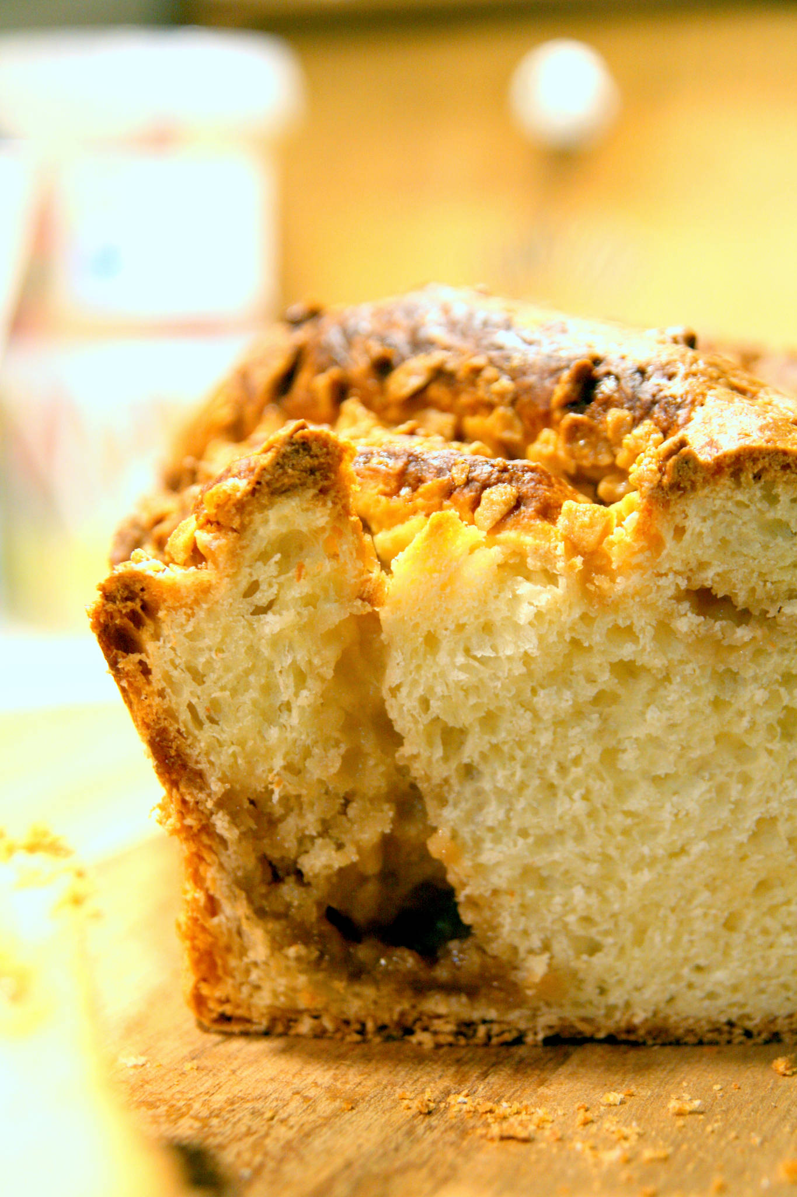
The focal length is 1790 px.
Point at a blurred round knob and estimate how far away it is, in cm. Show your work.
Location: (564, 94)
Opposite edges: (534, 49), (594, 142)
Size in the image = √((594 − 534)² + (142 − 49)²) = 111 px
Actual size ≈ 3.0 cm
Depth = focal length × actual size ÷ size in the image = 1790 × 3.0 ÷ 111 = 48.4 cm
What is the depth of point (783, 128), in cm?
47.5
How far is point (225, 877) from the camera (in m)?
0.232
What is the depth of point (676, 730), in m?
0.222
